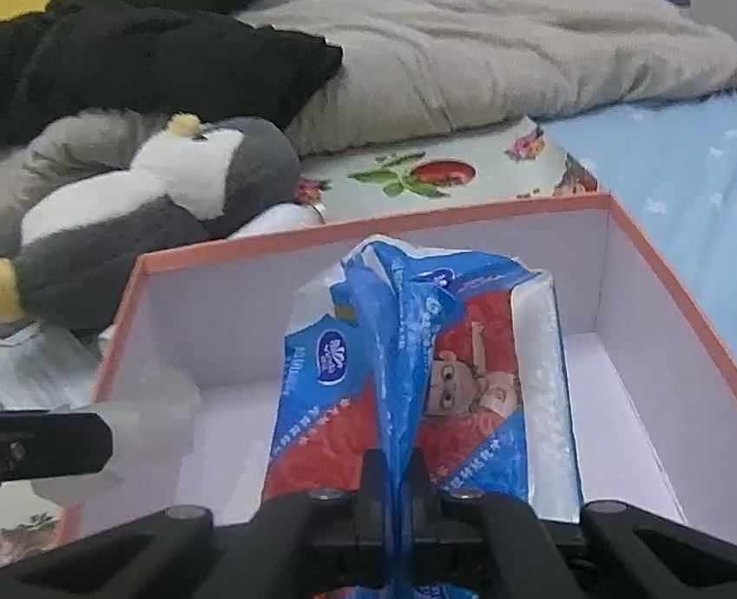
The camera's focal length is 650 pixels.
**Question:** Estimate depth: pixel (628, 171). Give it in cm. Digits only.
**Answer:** 63.0

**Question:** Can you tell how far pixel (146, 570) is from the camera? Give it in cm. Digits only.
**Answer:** 7.8

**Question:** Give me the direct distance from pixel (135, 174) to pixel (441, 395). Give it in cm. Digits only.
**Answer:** 44.7

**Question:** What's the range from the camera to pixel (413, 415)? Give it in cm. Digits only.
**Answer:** 14.3

